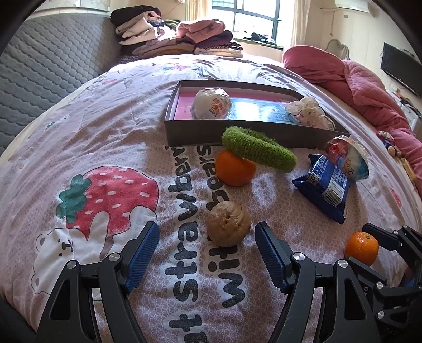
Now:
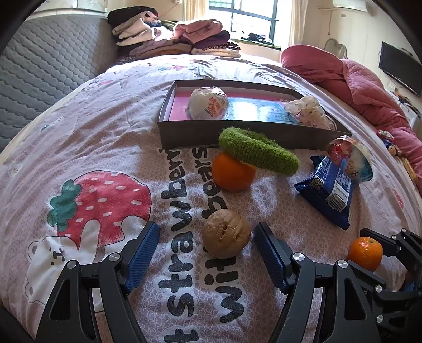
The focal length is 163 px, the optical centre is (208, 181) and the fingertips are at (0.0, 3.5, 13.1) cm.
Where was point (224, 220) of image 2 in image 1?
[227, 211]
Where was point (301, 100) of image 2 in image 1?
[301, 101]
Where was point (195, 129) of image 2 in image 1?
[199, 128]
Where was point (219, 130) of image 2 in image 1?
[222, 130]
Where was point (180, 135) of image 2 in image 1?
[185, 133]
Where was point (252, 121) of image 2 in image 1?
[254, 121]
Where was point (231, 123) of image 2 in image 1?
[233, 122]
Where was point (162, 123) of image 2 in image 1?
[168, 122]
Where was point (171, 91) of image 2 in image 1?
[176, 91]
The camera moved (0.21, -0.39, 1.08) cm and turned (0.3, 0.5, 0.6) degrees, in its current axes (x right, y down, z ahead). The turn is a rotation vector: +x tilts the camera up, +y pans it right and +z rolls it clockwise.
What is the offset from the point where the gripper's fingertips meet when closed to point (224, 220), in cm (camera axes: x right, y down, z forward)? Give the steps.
In image 1: (227, 211)
Lens distortion: small
Without the rotation = (227, 211) rotated by (-0.3, -0.5, -0.6) degrees = (226, 212)
Disparity in y = 212 - 220 = -8 px, too small to triangulate
Depth by eye ~ 10.0 cm
Right of the camera = (x - centre x) * depth / focal length = (224 - 208) * 10.0 / 163 = 1.0 cm
Down from the camera = (y - centre y) * depth / focal length = (220 - 181) * 10.0 / 163 = 2.4 cm
From the fingertips = (right, down, depth) - fingertips = (1.0, 2.4, 10.0) - (0.0, 3.5, 13.1) = (1.0, -1.1, -3.1) cm
Between the fingers? maybe
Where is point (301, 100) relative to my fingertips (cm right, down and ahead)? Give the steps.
In image 1: (301, 101)
Lens distortion: too large to triangulate
Depth by eye ~ 21.7 cm
Right of the camera ~ 15.7 cm
Down from the camera ~ -13.6 cm
From the fingertips = (right, down, depth) - fingertips = (15.7, -13.6, 21.7) - (0.0, 3.5, 13.1) = (15.7, -17.1, 8.6) cm
Between the fingers? no
